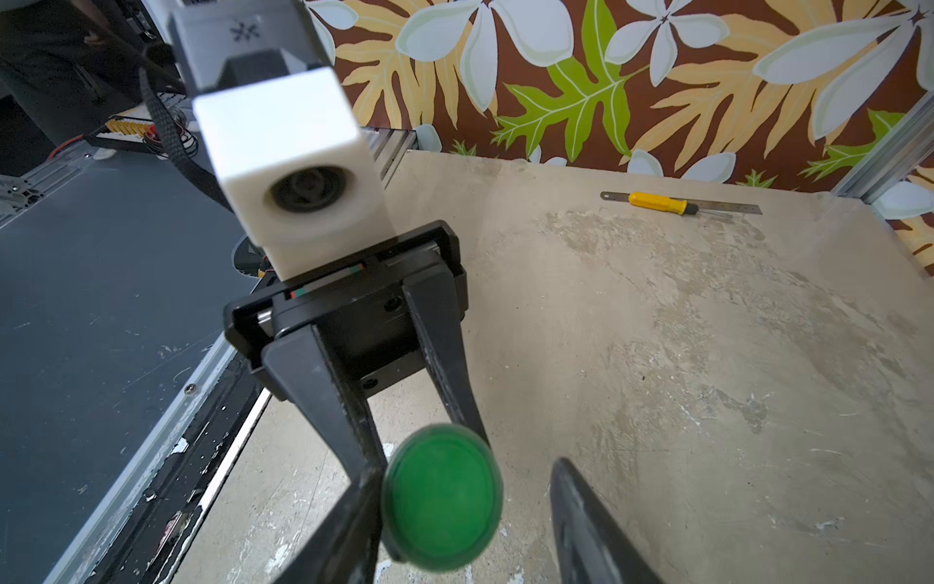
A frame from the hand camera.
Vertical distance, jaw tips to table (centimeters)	21
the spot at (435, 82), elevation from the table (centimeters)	8
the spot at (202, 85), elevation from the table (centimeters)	28
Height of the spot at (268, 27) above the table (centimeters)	29
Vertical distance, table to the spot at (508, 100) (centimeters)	7
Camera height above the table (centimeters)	31
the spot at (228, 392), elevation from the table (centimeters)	0
